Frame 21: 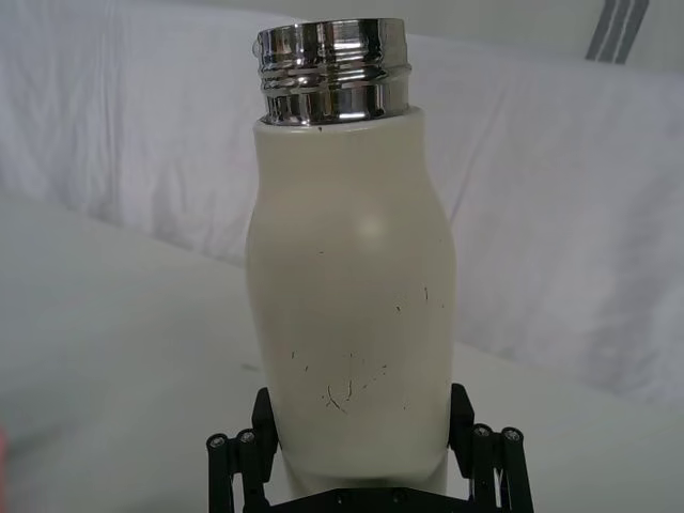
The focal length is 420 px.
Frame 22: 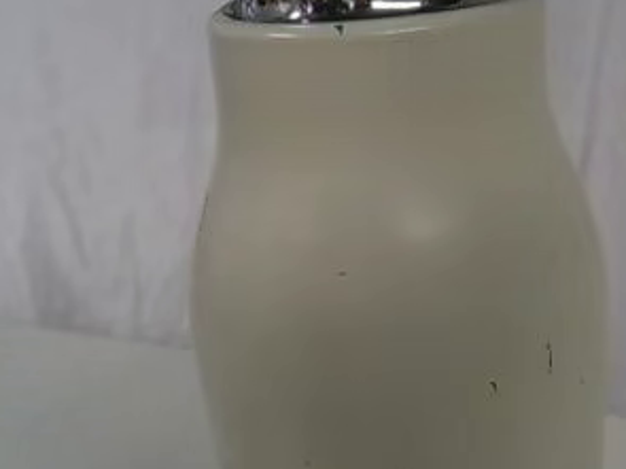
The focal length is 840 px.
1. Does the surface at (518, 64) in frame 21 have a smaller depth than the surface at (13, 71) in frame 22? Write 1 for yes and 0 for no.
1
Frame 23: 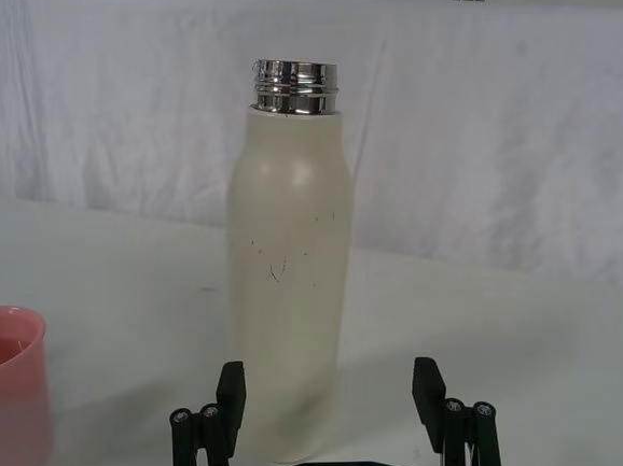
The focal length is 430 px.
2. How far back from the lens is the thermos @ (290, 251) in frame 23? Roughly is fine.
203 mm.
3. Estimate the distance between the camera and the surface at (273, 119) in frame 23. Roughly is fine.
190 mm.
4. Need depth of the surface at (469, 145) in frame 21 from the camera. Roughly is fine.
454 mm.
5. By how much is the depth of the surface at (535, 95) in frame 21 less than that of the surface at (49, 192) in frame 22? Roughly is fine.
247 mm.
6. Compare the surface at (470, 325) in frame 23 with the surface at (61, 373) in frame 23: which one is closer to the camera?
The surface at (61, 373) in frame 23.
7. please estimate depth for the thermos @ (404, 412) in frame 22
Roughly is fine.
116 mm.
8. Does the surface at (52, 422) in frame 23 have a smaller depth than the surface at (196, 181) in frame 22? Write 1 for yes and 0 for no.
1
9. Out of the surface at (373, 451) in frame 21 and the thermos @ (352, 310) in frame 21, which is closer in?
The thermos @ (352, 310) in frame 21.
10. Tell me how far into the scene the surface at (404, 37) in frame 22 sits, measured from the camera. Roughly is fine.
106 mm.
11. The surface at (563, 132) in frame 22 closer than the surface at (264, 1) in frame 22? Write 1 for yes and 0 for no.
0
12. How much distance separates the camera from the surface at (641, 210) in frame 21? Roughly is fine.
423 mm.
